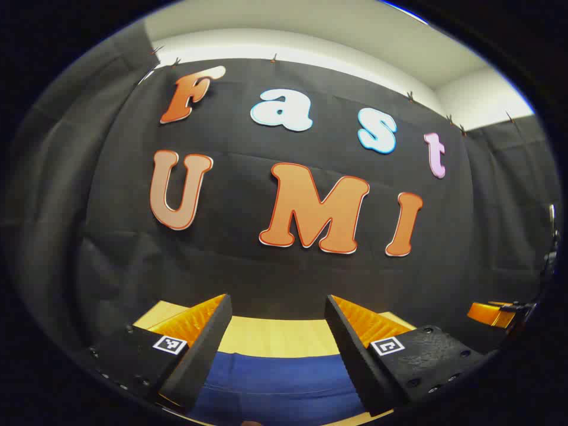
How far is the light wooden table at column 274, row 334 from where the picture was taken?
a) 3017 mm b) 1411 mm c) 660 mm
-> c)
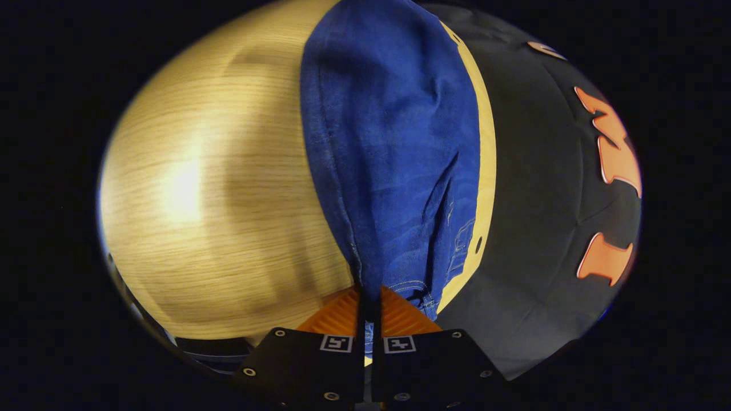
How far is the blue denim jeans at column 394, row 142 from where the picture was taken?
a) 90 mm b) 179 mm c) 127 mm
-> c)
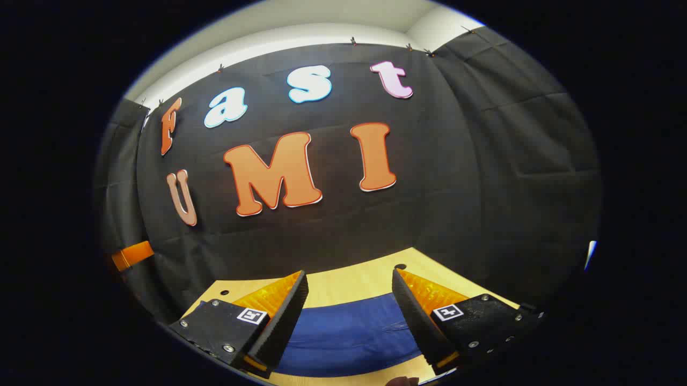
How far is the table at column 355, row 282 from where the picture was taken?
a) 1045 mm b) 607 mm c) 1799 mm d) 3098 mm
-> b)
